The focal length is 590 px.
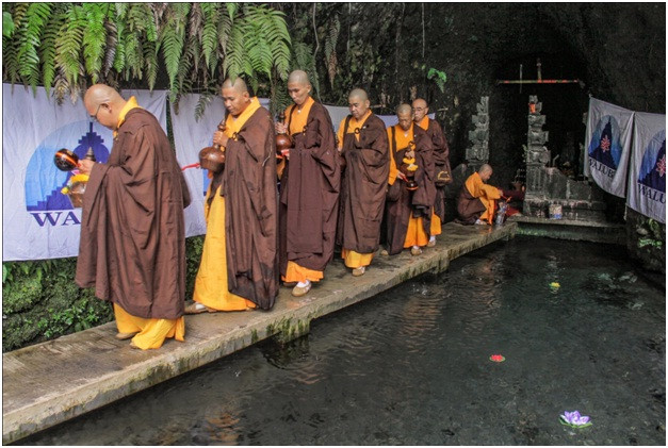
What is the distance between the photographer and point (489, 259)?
890 cm

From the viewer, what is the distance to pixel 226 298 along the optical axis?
5.17 metres

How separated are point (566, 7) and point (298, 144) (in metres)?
7.20

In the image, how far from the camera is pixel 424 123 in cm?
828

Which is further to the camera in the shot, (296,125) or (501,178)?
(501,178)

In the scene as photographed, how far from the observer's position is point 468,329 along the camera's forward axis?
18.7 ft

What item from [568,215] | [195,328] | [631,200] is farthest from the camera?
[568,215]

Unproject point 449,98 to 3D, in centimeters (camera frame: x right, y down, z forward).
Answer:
(241, -263, 1241)

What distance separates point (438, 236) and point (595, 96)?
4.33 meters

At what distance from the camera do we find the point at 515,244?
10070 mm

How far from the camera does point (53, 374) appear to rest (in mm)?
3889

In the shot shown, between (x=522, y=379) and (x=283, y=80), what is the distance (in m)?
3.69

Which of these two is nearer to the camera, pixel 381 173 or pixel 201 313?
pixel 201 313

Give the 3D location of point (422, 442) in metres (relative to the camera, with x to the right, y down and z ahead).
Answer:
(0.55, 1.37, 3.71)

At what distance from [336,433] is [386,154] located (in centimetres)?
361

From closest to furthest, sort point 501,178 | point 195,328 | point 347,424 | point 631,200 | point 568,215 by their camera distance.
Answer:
point 347,424, point 195,328, point 631,200, point 568,215, point 501,178

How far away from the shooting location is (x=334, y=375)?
4664 millimetres

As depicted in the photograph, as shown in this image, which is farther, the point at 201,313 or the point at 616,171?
the point at 616,171

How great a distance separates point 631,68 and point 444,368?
653 cm

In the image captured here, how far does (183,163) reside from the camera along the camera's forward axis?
5.91m

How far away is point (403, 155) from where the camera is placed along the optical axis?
25.1 ft

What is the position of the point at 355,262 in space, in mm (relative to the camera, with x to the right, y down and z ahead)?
(237, 427, 6613)

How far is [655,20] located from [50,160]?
776 centimetres
